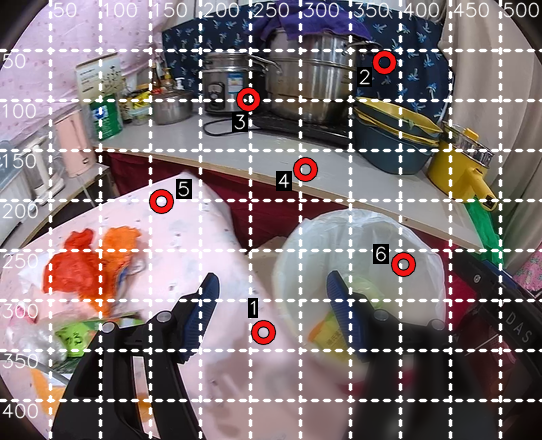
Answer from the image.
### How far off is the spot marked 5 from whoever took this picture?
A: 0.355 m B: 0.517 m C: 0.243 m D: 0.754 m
A: 0.355 m

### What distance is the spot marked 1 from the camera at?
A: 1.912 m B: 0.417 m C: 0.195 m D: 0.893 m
C: 0.195 m

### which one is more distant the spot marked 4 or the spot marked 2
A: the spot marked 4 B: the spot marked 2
B: the spot marked 2

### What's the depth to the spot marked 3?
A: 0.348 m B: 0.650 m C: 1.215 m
B: 0.650 m

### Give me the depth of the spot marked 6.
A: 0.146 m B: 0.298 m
B: 0.298 m

